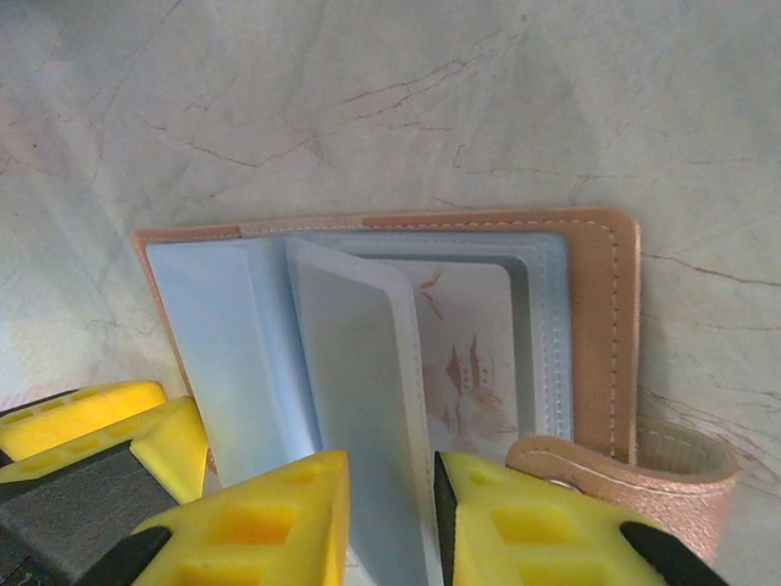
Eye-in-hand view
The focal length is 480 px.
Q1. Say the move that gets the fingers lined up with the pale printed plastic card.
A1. Right 0.014 meters, up 0.028 meters.

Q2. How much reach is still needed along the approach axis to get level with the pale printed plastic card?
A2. About 0.021 meters.

